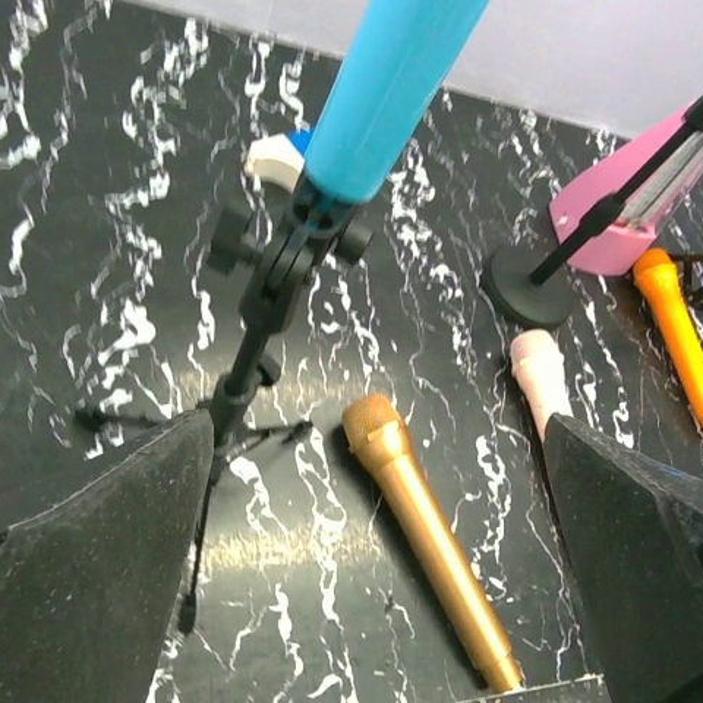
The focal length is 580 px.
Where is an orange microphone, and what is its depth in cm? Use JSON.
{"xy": [653, 270], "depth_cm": 68.3}
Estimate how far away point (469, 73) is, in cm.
76.4
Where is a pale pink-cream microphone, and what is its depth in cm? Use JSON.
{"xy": [536, 358], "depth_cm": 53.6}
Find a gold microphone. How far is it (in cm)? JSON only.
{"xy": [377, 432], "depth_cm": 43.3}
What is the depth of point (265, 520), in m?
0.416
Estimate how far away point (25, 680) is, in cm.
7.4
